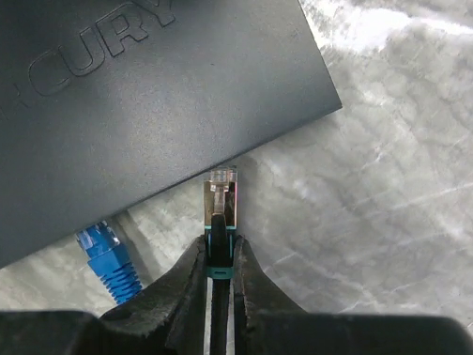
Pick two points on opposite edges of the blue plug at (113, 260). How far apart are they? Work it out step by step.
Real span: about 1.4 cm
Endpoints: (94, 271), (127, 254)
Span in pixels = sqrt((127 - 94)^2 + (271 - 254)^2) = 37 px
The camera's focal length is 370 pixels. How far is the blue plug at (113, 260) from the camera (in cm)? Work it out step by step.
Depth = focal length * real span / span in pixels = 370 * 1.4 / 37 = 14.0 cm
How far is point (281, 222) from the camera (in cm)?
14.6
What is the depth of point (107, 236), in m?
0.142
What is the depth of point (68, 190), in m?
0.129
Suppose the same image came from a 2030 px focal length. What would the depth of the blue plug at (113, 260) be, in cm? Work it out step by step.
Depth = focal length * real span / span in pixels = 2030 * 1.4 / 37 = 76.8 cm
